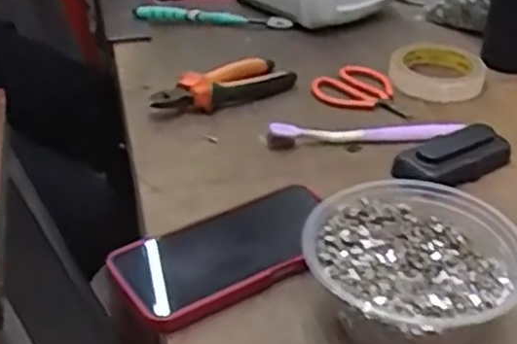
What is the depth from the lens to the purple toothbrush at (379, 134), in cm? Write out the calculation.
Edge pixels: (267, 131), (457, 131)
Real size parallel to the image plane ≈ 17.3 cm
Apparent size = 457 - 267 = 190 px
Focal length ≈ 740 px
Distance from the camera = focal length * real size / apparent size = 740 * 17.3 / 190 = 67.4 cm
